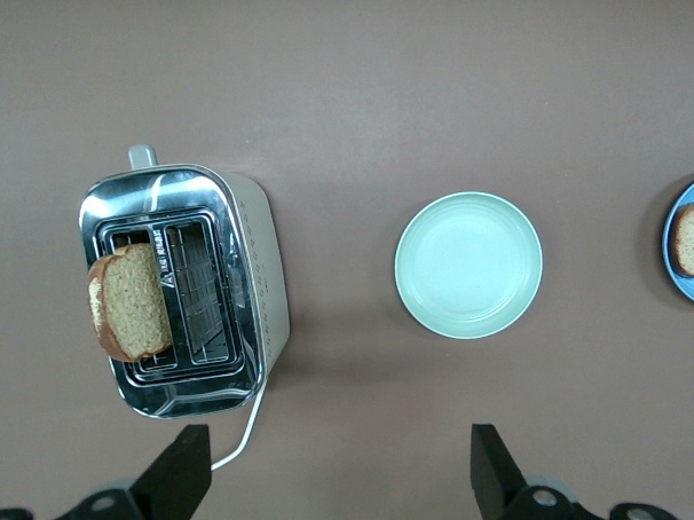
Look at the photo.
Q1. Which border of the frame, left or right, lies nearest the toaster?
A1. left

Q2. Would a sideways shift to the camera's left take the gripper away from or toward the toaster?
A2. toward

